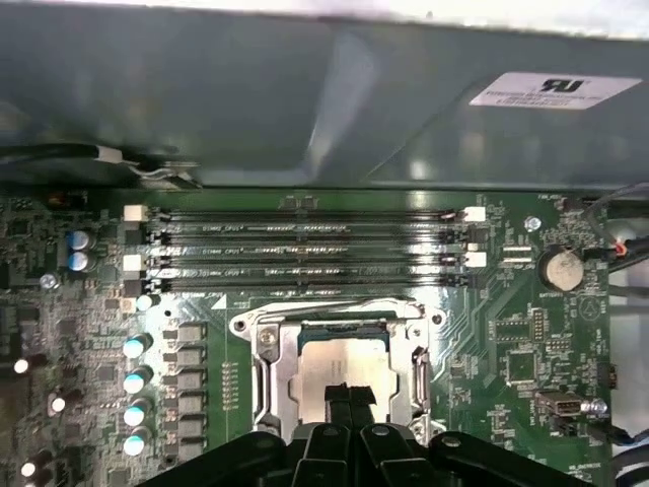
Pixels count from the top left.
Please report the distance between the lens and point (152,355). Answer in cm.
18.1 cm

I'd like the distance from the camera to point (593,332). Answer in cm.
21.0 cm

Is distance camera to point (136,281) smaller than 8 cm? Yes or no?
no

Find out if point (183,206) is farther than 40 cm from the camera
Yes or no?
no

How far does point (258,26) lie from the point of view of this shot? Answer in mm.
68 mm

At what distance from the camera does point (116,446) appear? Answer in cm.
17.8 cm

